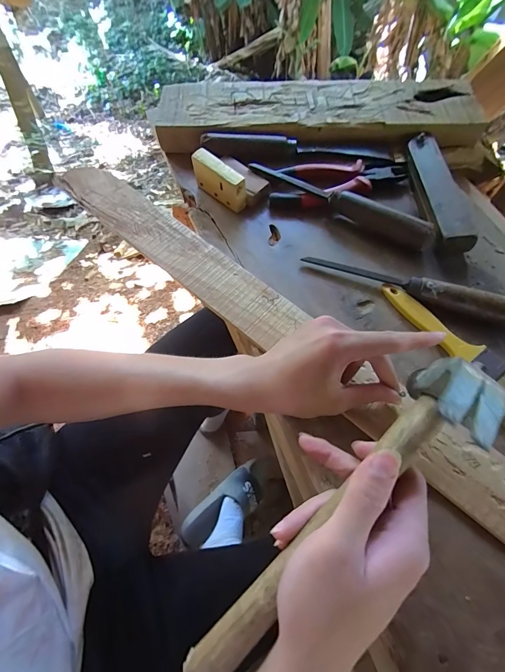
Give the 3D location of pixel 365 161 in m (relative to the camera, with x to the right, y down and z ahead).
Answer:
(0.153, -0.237, 0.450)

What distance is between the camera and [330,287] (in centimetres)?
38.1

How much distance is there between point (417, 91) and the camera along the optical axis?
1.583 ft

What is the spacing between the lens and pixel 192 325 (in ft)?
1.867

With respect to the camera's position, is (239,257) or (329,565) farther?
(239,257)

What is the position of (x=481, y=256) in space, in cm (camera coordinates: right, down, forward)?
(27.5, -9.6, 39.8)

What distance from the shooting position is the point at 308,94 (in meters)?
0.483

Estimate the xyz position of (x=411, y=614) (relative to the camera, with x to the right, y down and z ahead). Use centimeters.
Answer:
(11.8, 20.8, 24.7)

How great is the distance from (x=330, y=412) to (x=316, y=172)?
0.328 m

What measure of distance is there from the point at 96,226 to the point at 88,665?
249.8cm

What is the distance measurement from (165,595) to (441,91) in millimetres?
802

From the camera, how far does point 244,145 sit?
450 mm

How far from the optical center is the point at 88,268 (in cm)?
159.2

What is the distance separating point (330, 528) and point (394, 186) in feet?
1.392

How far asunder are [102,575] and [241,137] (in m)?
0.612

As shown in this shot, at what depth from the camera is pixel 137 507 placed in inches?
19.66

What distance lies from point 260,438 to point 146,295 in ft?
2.524

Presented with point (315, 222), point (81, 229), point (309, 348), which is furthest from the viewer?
point (81, 229)

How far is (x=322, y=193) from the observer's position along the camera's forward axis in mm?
418

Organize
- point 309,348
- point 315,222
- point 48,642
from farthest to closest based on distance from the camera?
point 315,222, point 48,642, point 309,348

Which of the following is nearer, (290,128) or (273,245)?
(273,245)

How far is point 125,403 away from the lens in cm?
32.7

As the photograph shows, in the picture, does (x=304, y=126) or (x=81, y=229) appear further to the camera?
(x=81, y=229)
